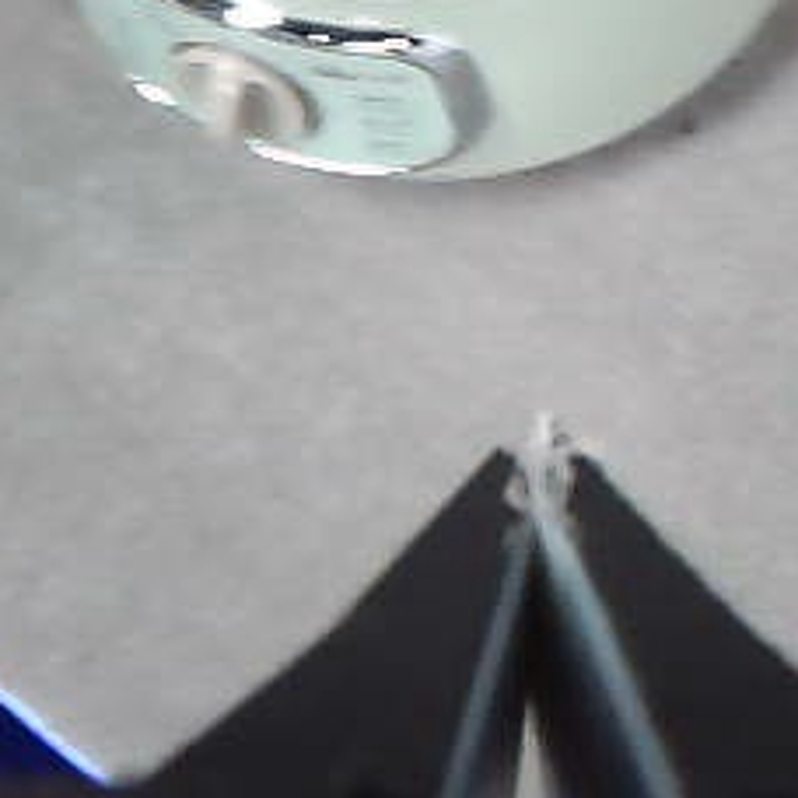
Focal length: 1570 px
In the real world, how wide is the knob at (250, 106)? Report lengths in cm. Round it.
Answer:
4
